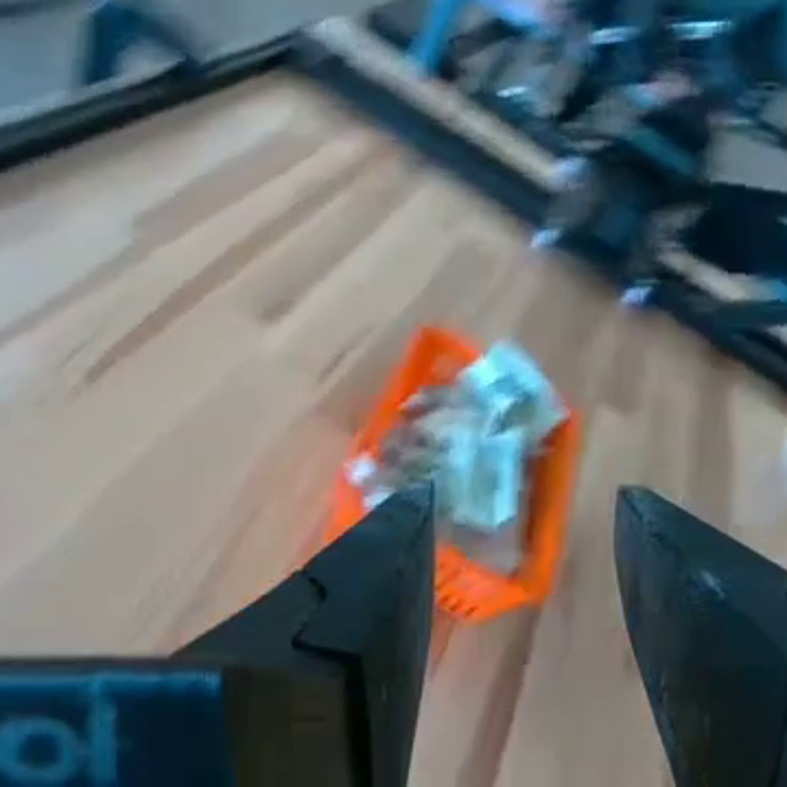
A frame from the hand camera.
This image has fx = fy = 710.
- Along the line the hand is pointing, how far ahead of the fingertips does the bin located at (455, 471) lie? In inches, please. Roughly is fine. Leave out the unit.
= 9
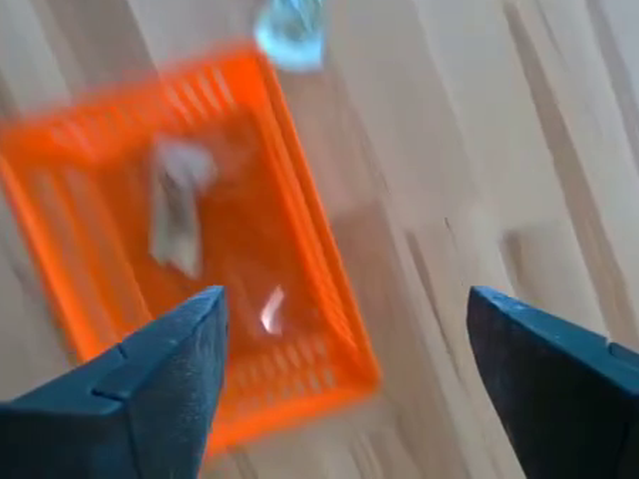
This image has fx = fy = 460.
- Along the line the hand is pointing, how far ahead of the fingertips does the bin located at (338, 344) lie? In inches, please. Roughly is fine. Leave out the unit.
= 4
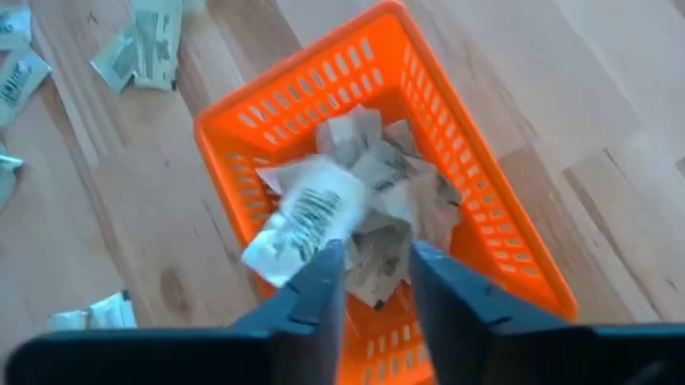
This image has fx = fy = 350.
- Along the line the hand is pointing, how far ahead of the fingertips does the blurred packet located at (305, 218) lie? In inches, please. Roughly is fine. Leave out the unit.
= 2
